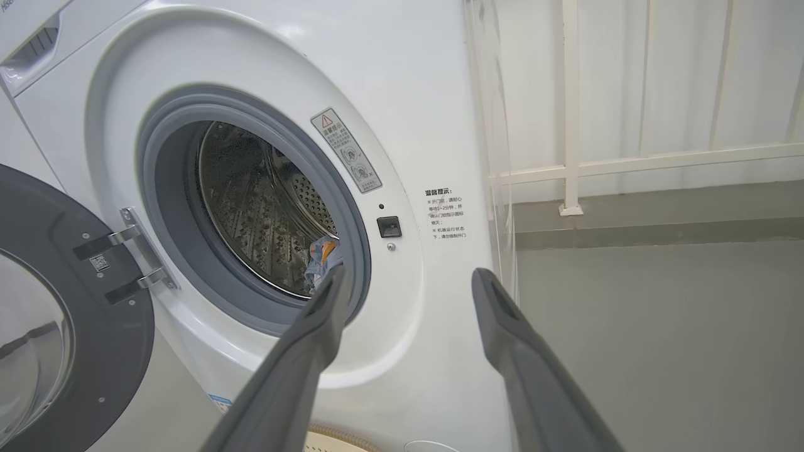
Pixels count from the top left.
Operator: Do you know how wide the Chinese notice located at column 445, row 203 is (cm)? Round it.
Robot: About 3 centimetres.
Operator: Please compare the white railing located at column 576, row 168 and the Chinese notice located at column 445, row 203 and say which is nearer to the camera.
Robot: I'd say the Chinese notice.
